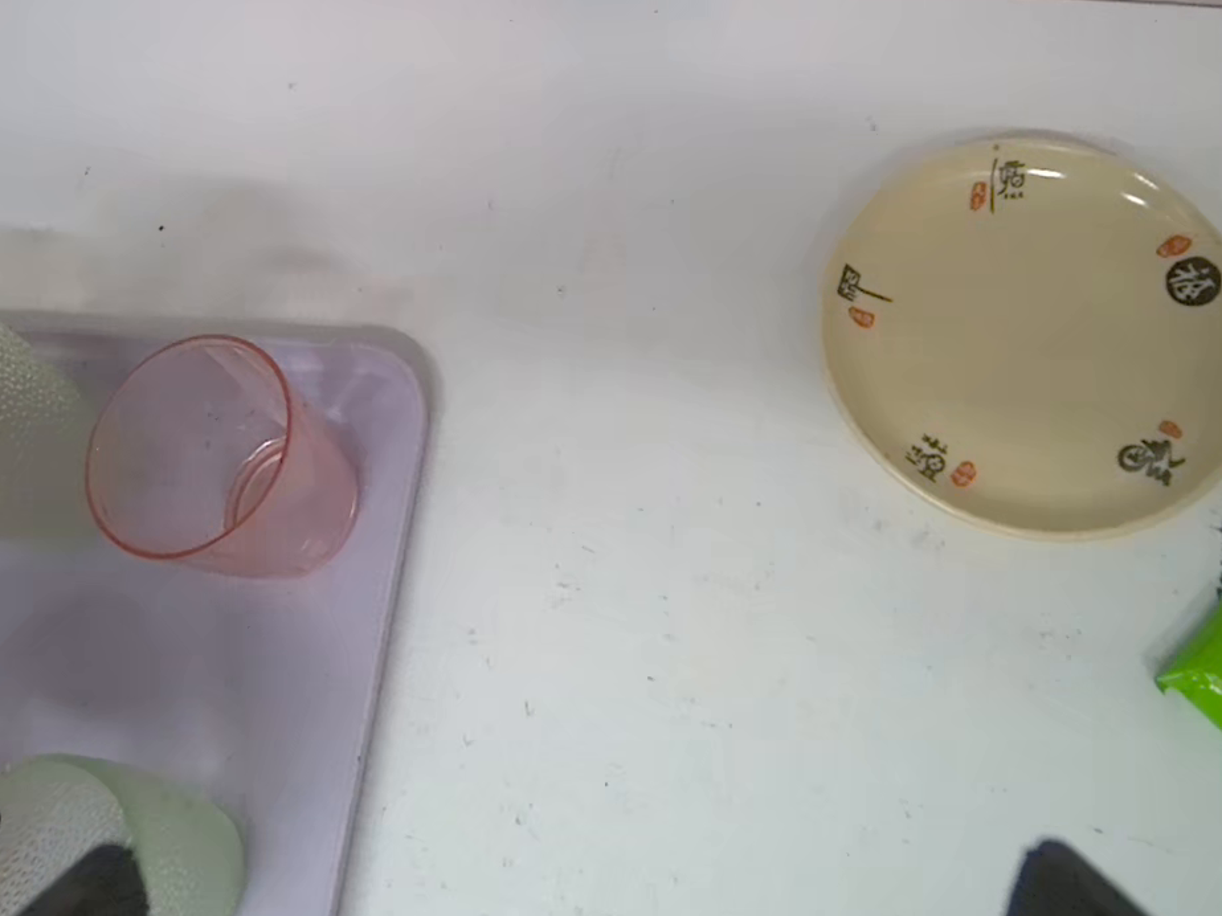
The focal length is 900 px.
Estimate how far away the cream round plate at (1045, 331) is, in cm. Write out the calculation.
Real span ≈ 14.9 cm
Edge pixels: (936, 504), (1151, 178)
Span in the image = √((1151 - 936)² + (504 - 178)²) = 391 px
Depth = focal length × real span / span in the image = 900 × 14.9 / 391 = 34.3 cm
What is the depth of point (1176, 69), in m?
0.375
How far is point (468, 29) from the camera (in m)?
0.451
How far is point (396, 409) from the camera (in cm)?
37.3
